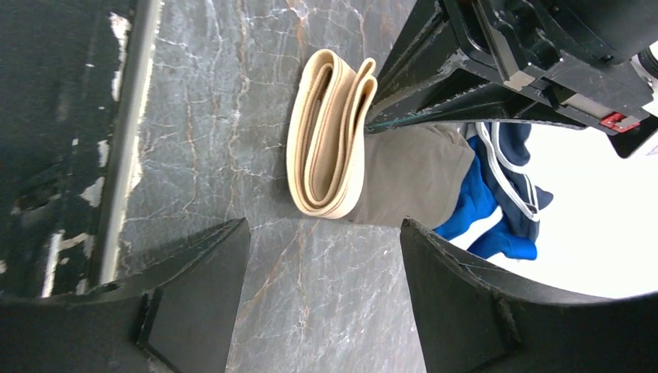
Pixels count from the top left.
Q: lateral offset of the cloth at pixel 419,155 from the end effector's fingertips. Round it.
right 0.07 m

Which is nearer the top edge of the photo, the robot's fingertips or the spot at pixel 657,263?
the robot's fingertips

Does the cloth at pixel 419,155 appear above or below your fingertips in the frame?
above

